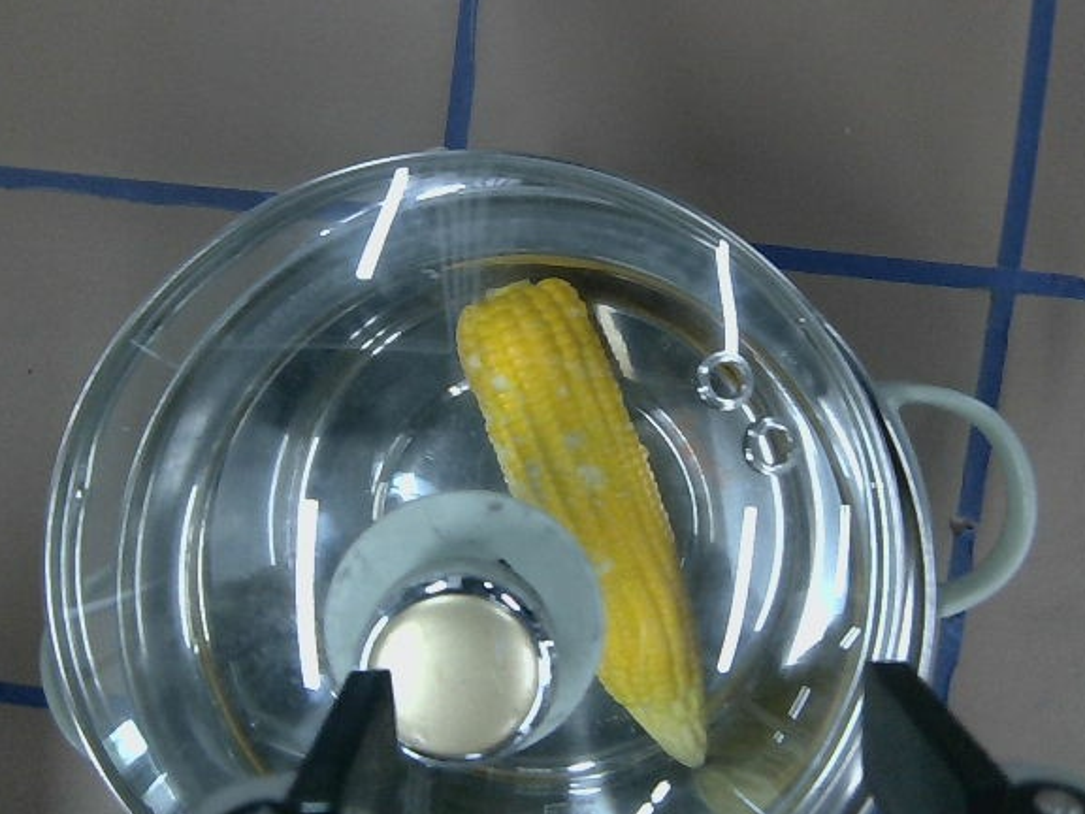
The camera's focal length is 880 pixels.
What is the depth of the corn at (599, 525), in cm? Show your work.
Actual size ≈ 18.2 cm
Opposite edges: (505, 287), (694, 765)
Size in the image = √((694 − 505)² + (765 − 287)²) = 514 px
Depth = focal length × actual size / size in the image = 880 × 18.2 / 514 = 31.2 cm
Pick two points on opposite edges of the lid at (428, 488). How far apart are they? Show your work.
Actual size ≈ 23.9 cm
Opposite edges: (53, 488), (899, 488)
Size in the image = 899 − 53 = 846 px
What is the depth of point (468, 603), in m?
0.19
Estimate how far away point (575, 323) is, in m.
0.29
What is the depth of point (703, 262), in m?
0.25
